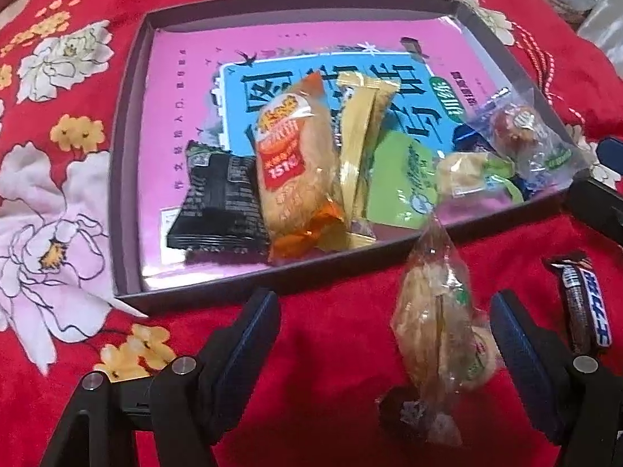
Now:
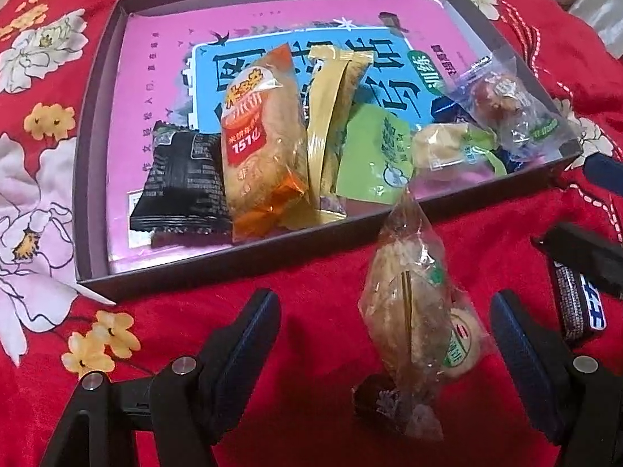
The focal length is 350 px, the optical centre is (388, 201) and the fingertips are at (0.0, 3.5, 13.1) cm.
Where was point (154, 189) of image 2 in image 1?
[192, 210]
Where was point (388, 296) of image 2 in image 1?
[420, 316]
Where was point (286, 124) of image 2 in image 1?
[322, 152]
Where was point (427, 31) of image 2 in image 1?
[447, 57]
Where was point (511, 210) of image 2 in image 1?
[526, 235]
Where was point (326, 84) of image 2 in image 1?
[357, 113]
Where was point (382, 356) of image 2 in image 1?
[409, 370]
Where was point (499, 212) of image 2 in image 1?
[516, 237]
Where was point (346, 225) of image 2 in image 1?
[376, 249]
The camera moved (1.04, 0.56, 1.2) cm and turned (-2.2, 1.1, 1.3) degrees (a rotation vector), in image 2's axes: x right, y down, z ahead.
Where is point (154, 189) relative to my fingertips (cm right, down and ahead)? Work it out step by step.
Same point in image 1: (192, 210)
Lens distortion: too large to triangulate
Depth by eye ≈ 12.8 cm
Right of the camera ≈ -10.3 cm
Down from the camera ≈ -0.5 cm
From the fingertips = (right, down, depth) - fingertips = (-10.3, -0.5, 12.8) - (0.0, 3.5, 13.1) = (-10.3, -4.0, -0.3) cm
Would the fingertips close on that exact spot? no
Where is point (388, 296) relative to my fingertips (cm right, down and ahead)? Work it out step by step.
Same point in image 1: (420, 316)
Lens distortion: small
Without the rotation = (420, 316) rotated by (2.2, -1.1, -1.3) degrees = (415, 300)
Shift in x = 415 - 388 = 27 px
Pixels from centre = 415 - 388 = 27 px
Depth = (focal length × move right - pixels from centre × move ahead) / shift = (350 × 1.04 - 27 × 1.2) / 27 = (364 - 32.4) / 27 = 331.6 / 27 = 12.3 cm
Right of the camera = (x - centre x) × depth / focal length = (388 - 388) × 12.3 / 350 = 0.0 cm
Down from the camera = (y - centre y) × depth / focal length = (296 - 201) × 12.3 / 350 = 3.3 cm
From the fingertips = (right, down, depth) - fingertips = (0.0, 3.3, 12.3) - (0.0, 3.5, 13.1) = (0.0, -0.2, -0.8) cm
Would the fingertips close on that exact spot? yes
